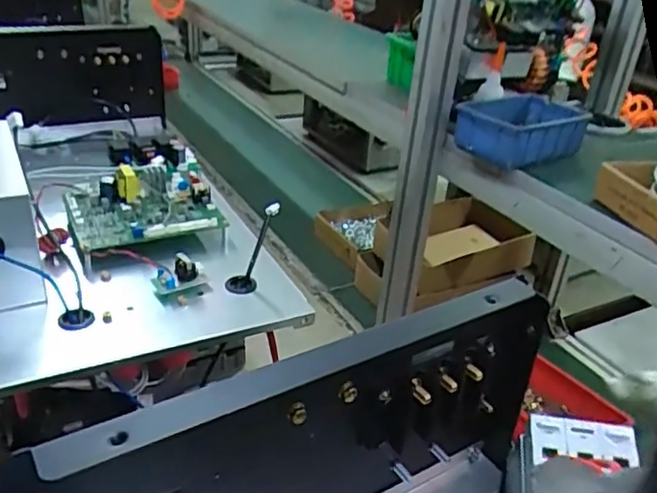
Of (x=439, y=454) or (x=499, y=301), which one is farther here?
(x=439, y=454)

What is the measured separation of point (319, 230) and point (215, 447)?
1.207m

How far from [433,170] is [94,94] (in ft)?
1.717

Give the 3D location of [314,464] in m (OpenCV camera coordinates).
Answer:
(-0.008, 0.120, 0.346)

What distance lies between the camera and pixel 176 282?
604 mm

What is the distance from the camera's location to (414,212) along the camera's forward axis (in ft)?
3.053

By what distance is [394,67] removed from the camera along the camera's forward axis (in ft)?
3.530

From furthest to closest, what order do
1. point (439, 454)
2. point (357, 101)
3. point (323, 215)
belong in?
1. point (323, 215)
2. point (357, 101)
3. point (439, 454)

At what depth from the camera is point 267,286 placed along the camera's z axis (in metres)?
0.622

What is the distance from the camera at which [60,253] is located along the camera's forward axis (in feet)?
2.086

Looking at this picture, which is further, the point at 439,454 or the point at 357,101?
the point at 357,101

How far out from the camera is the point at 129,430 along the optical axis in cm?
24.8

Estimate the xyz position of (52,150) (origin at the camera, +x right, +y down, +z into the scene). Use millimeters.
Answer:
(-376, -130, 859)

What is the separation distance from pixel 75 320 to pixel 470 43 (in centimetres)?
60.5

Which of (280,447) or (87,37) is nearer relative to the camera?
(280,447)

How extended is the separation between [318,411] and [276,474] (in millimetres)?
42

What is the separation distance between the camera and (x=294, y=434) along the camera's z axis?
0.322 meters

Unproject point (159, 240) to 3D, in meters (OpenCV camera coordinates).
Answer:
(-0.173, -0.006, 0.647)

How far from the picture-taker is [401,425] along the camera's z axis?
365mm

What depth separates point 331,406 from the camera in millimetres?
330

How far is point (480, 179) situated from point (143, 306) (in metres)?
0.457

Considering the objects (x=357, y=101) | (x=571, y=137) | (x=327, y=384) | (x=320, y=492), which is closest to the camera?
(x=327, y=384)

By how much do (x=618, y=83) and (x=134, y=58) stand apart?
74.0cm
